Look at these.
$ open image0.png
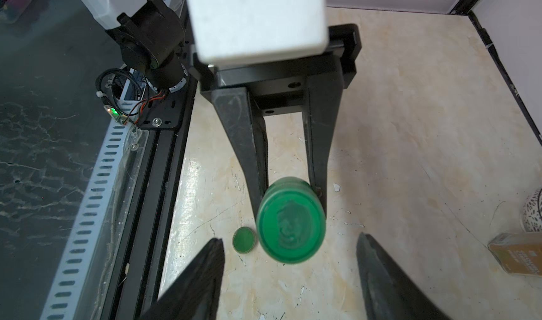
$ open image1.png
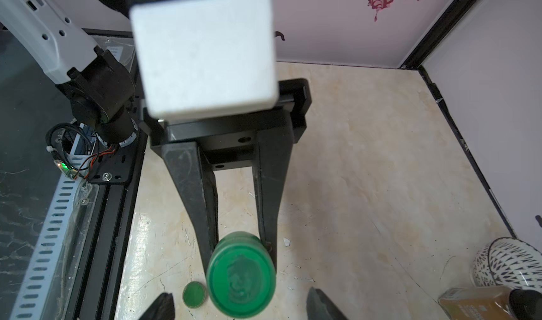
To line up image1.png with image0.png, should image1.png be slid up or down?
up
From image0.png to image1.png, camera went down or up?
up
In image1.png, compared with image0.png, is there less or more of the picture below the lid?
less
